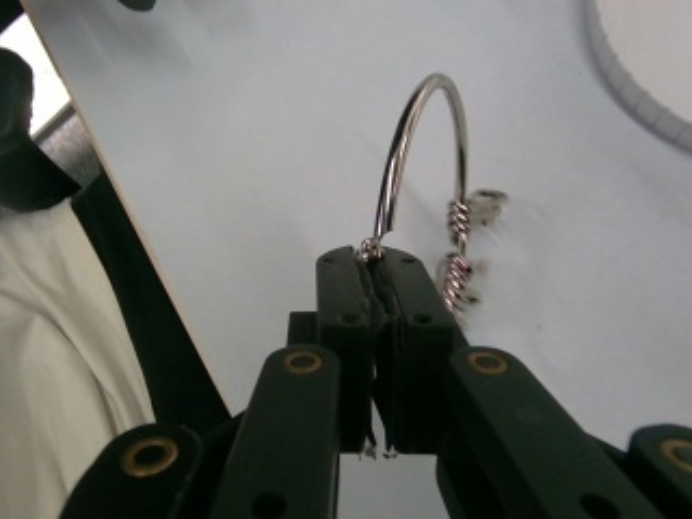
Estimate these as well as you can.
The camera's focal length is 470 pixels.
I need to know which is nearer the camera, pixel (x=321, y=340) or pixel (x=491, y=249).
Pixel (x=321, y=340)
Work out how far pixel (x=55, y=35) is from pixel (x=126, y=366).
238 mm
How far does pixel (x=515, y=243) sit from pixel (x=321, y=340)?
150 mm
What's the z-distance of pixel (x=137, y=31) from the camera?
298 mm
I'd like the distance from the camera to pixel (x=55, y=35).
321 mm
Estimate depth: pixel (x=515, y=243).
207 mm
Depth estimate for pixel (x=187, y=113), please.
274 mm
